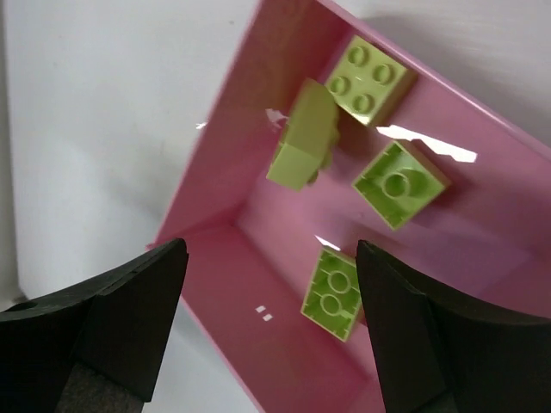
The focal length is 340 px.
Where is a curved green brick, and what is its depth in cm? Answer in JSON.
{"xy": [400, 182], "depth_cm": 16.0}
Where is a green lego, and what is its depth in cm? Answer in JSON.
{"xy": [368, 82], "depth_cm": 15.8}
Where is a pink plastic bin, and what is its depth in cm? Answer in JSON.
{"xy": [480, 238], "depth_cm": 16.0}
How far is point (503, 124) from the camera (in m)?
0.142
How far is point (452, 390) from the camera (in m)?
0.067
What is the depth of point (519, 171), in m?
0.147
